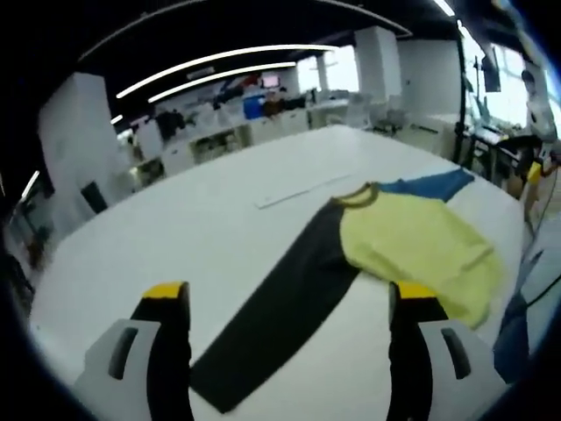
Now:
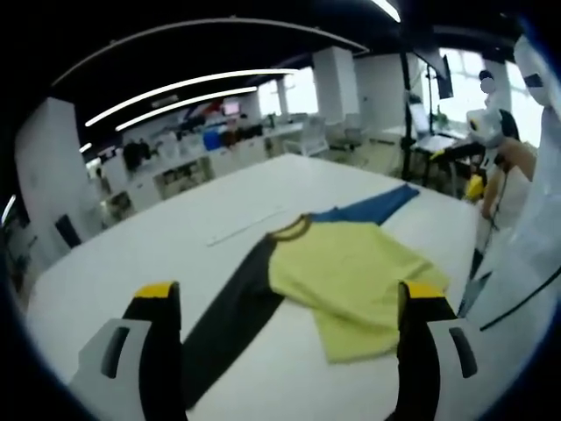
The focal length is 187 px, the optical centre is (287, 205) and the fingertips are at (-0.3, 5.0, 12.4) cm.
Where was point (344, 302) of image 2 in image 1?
[424, 278]
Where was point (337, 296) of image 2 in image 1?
[416, 271]
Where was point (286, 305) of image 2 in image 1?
[361, 278]
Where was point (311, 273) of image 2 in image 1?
[387, 244]
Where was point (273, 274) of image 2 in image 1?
[345, 241]
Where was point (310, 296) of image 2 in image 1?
[389, 269]
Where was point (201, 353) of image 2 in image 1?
[258, 332]
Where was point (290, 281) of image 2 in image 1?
[365, 251]
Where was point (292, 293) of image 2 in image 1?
[368, 263]
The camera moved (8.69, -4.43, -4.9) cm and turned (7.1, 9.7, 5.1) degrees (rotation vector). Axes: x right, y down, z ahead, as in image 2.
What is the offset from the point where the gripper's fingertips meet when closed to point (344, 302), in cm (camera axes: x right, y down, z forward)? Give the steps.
Match in image 1: (424, 278)
Lens distortion: too large to triangulate
Estimated depth: about 28.2 cm
Right of the camera: about 9.8 cm
Down from the camera: about 16.8 cm
Offset = (right, down, depth) - fingertips = (9.8, 16.8, 28.2) - (-0.3, 5.0, 12.4) = (10.1, 11.8, 15.8) cm
Between the fingers? no
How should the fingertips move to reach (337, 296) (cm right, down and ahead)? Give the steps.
Match in image 1: (416, 271)
Lens distortion: too large to triangulate
Estimated depth: about 30.1 cm
Right of the camera: about 8.9 cm
Down from the camera: about 16.4 cm
Offset = (right, down, depth) - fingertips = (8.9, 16.4, 30.1) - (-0.3, 5.0, 12.4) = (9.2, 11.4, 17.7) cm
Between the fingers? no
